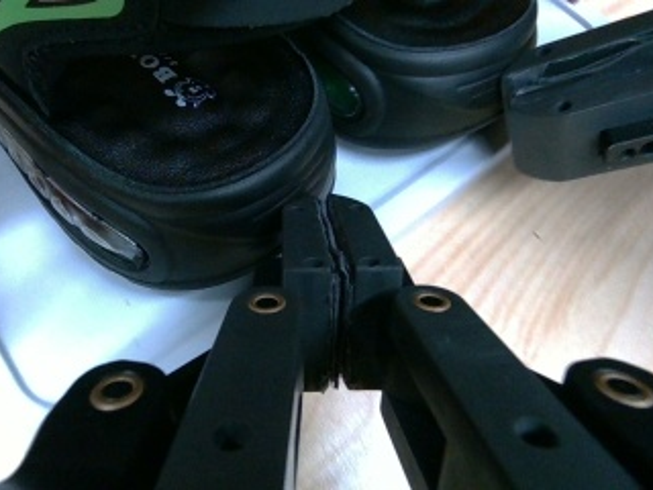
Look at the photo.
(1) How far away from the viewer does the point seen at [168, 154] sit in mm?
Solution: 87 mm.
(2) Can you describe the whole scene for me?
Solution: A black gripper with its two jaws together points toward some black footwear with thick soles. The footwear rests on a shiny white surface, with pale wood grain visible beside it. Part of another dark grey or black object comes in from the right edge.
(3) Estimate how far the spot at [466, 186] lies from the point seen at [168, 154] in the physical scene. (Unit: mm)
Solution: 101 mm.
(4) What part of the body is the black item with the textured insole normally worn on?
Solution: Feet
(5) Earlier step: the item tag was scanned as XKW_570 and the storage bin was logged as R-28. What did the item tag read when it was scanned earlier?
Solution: It read XKW_570.
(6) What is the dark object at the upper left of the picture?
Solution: It is a piece of black footwear with a thick sole, like a sandal or slipper.
